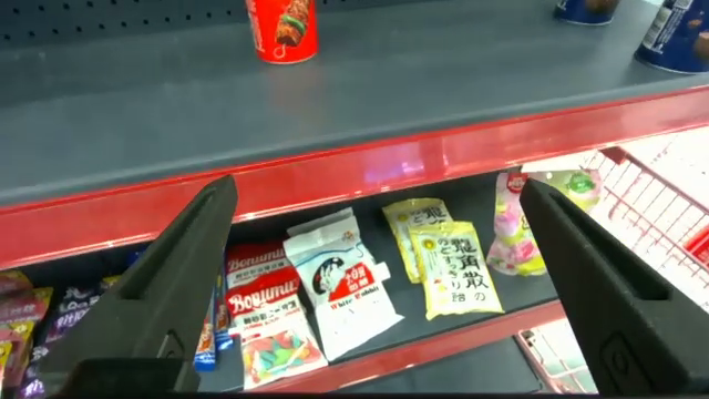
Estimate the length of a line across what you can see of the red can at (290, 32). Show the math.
Physical span ≈ 6.3 cm
Opposite edges: (253, 32), (316, 32)
Apparent span = 316 − 253 = 63 px
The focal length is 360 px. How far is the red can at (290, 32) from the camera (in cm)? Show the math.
Distance from the camera = focal length × physical span ÷ apparent span = 360 × 6.3 ÷ 63 = 36.0 cm
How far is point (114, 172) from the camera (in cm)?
25.0
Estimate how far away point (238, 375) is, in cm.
55.2
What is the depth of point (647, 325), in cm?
7.3
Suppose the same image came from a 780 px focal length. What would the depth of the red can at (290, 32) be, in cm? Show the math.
Distance from the camera = focal length × physical span ÷ apparent span = 780 × 6.3 ÷ 63 = 78.0 cm
